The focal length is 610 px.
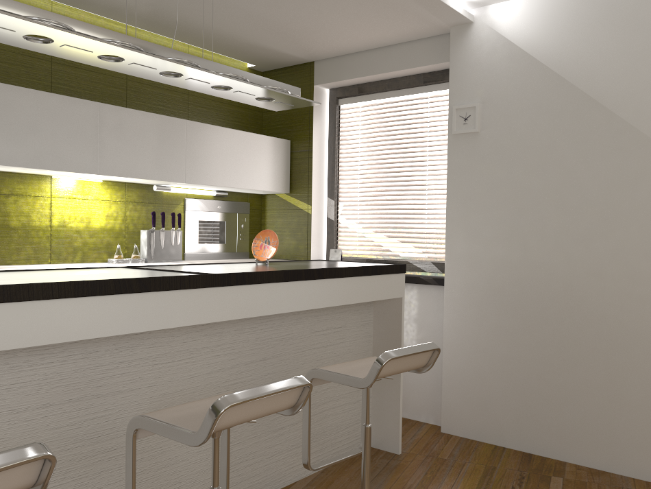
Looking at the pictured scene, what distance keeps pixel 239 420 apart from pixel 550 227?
2471mm

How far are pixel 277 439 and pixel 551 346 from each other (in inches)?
66.8

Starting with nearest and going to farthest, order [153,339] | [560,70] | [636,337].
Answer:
[153,339] < [636,337] < [560,70]

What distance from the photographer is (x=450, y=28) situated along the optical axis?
3976 millimetres

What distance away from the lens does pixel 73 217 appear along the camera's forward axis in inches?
153

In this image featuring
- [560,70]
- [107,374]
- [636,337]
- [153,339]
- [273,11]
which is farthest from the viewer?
[273,11]

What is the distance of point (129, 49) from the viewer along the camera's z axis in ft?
7.63

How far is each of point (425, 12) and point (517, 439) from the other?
8.76 ft

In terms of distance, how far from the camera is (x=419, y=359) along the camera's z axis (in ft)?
8.30

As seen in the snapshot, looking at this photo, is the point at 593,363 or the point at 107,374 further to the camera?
the point at 593,363

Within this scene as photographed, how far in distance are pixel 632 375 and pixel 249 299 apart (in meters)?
2.17

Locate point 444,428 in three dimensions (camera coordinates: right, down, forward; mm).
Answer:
(788, 1218, 4003)

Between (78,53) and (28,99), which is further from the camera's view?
(28,99)

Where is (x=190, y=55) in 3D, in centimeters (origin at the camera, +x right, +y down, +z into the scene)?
(-59, -83, 268)

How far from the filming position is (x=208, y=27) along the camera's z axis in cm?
409

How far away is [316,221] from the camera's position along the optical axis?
16.1ft

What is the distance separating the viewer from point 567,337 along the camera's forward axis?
3.51m

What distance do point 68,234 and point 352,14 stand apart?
2255 mm

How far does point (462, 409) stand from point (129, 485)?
8.37 feet

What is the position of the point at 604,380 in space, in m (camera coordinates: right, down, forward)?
(1.57, 0.76, 3.38)

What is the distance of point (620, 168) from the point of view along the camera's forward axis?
10.9ft

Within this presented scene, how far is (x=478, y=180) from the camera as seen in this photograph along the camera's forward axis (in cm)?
385

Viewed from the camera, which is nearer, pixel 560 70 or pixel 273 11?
pixel 560 70
